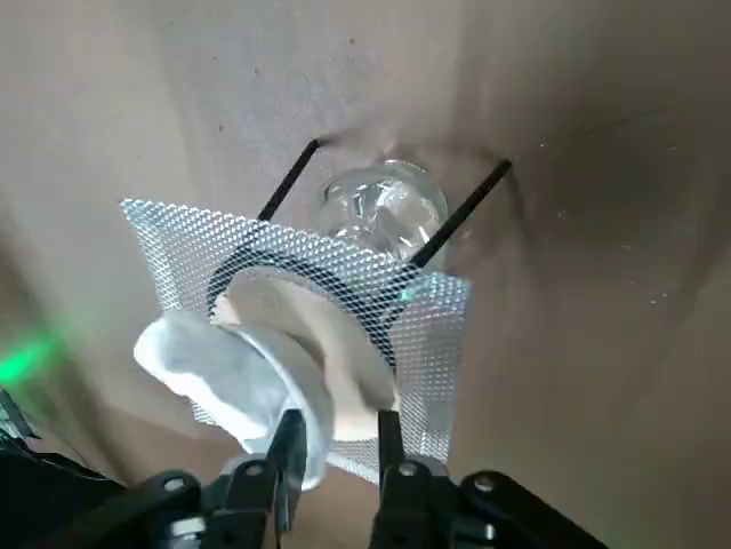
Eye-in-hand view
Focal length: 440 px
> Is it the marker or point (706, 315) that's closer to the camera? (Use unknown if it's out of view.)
unknown
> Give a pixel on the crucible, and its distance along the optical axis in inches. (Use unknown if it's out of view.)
(218, 366), 5.8 inches
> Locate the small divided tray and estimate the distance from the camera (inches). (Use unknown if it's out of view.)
unknown
